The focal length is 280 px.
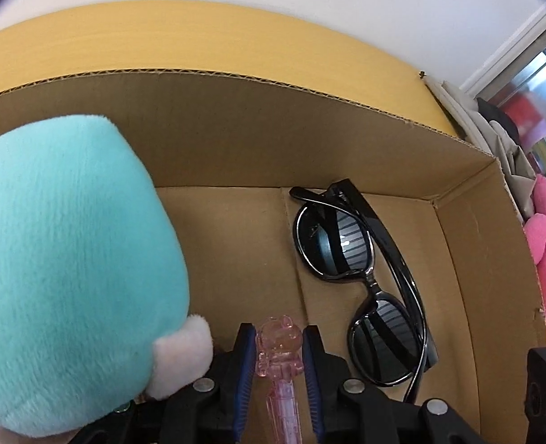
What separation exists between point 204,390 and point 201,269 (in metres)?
0.08

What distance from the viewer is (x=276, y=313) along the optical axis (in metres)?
0.15

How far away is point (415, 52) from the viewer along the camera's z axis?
19.09 inches

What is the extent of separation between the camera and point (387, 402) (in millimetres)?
59

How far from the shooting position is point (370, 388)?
0.221 ft

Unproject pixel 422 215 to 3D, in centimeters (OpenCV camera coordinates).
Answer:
(14.1, -1.0, 23.4)

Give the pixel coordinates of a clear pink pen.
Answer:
(283, 392)

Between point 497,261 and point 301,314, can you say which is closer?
point 301,314

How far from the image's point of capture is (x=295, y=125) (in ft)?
0.44

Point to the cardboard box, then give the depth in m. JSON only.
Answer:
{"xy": [231, 127], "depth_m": 0.128}

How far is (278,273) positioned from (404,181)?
0.13m

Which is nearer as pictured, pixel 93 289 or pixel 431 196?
pixel 93 289

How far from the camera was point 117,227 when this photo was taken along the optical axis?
56mm

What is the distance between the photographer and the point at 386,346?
0.14 m

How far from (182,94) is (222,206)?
0.08m

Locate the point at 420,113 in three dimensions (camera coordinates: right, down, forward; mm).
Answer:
(230, -179, 370)

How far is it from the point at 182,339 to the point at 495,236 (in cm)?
24.4

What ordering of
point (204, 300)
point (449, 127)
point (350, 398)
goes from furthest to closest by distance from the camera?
point (449, 127) > point (204, 300) > point (350, 398)

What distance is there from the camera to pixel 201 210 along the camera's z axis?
161 millimetres
